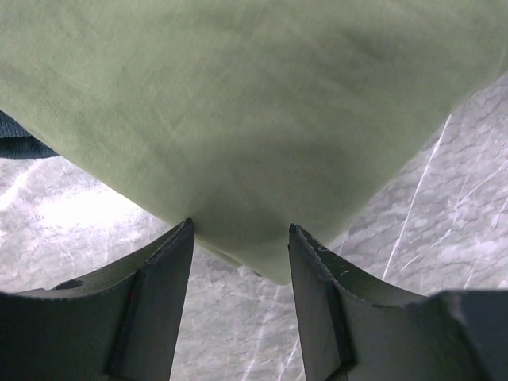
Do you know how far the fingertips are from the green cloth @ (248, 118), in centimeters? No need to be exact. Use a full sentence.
The green cloth @ (248, 118) is located 5 cm from the end effector's fingertips.

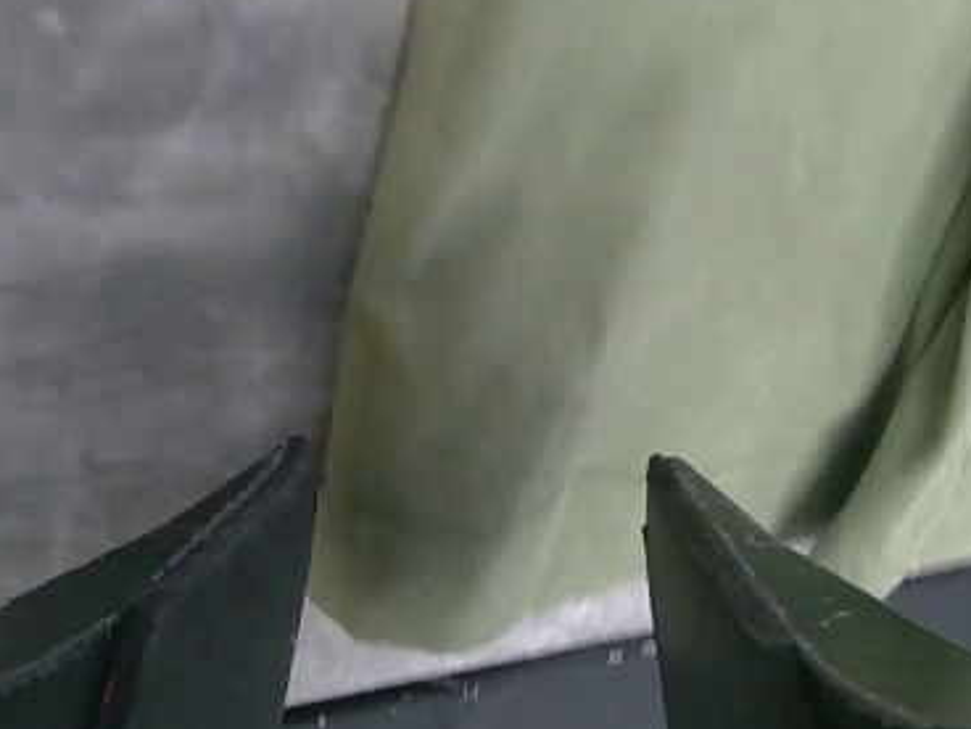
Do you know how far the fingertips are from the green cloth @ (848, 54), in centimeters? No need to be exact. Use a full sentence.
The green cloth @ (848, 54) is located 11 cm from the end effector's fingertips.

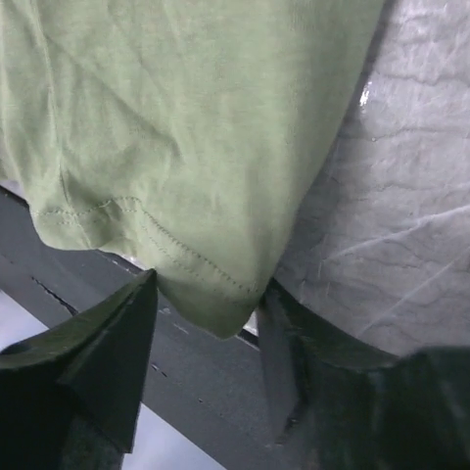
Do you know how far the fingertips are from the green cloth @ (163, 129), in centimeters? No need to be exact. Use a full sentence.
The green cloth @ (163, 129) is located 6 cm from the end effector's fingertips.

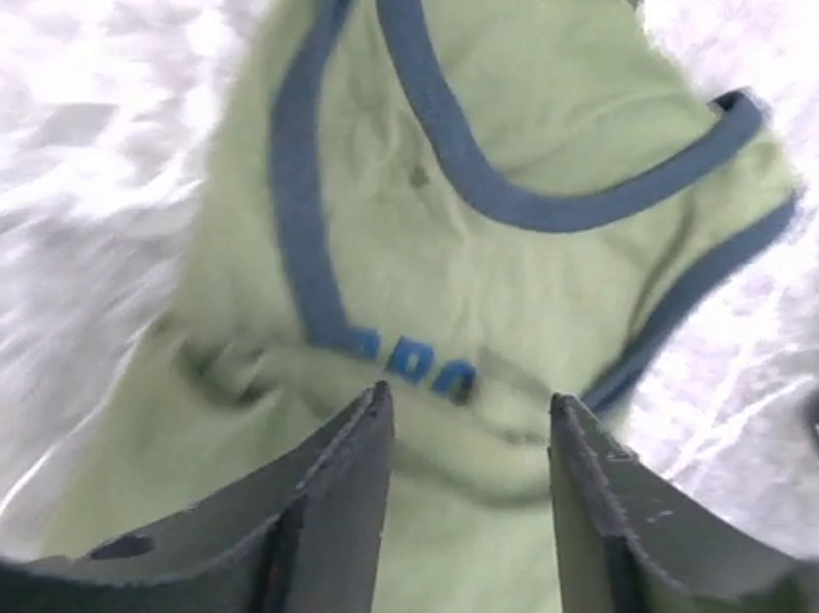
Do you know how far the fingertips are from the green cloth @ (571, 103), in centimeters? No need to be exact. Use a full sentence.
The green cloth @ (571, 103) is located 22 cm from the end effector's fingertips.

